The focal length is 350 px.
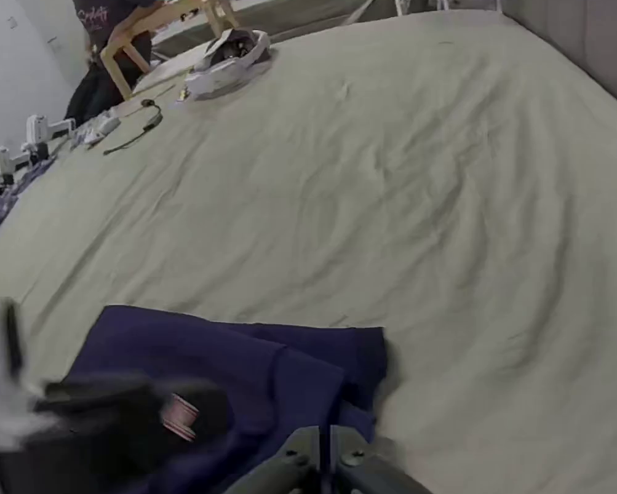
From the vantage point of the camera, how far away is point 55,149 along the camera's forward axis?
1.100 metres

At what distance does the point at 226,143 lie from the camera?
1.868ft

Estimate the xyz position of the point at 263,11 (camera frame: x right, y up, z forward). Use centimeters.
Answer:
(-27.0, 136.0, 173.2)

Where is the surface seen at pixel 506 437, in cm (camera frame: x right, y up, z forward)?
(13.5, -12.8, 18.9)

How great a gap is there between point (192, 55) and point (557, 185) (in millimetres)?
1531

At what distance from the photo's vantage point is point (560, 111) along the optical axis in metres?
0.393

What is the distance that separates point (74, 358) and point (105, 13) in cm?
165.9

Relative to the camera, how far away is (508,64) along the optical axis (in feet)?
1.701

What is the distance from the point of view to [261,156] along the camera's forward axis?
1.645ft

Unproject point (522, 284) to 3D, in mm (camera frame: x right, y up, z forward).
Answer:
(180, -29, 258)

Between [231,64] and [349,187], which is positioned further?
[231,64]

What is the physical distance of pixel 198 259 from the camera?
15.67 inches

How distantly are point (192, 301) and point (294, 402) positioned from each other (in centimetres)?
17.6

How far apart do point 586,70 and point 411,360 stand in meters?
0.632

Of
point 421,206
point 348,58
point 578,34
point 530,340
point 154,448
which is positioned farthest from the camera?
point 348,58

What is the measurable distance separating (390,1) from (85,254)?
1.982 m

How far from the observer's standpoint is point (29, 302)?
476 millimetres

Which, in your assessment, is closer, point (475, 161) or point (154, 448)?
point (154, 448)

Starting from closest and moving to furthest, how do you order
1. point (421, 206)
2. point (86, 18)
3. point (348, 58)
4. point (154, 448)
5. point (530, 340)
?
point (154, 448)
point (530, 340)
point (421, 206)
point (348, 58)
point (86, 18)

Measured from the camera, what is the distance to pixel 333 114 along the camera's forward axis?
20.84 inches

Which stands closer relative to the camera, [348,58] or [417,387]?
[417,387]

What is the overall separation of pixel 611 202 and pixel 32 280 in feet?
2.854

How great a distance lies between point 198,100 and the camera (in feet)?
2.578
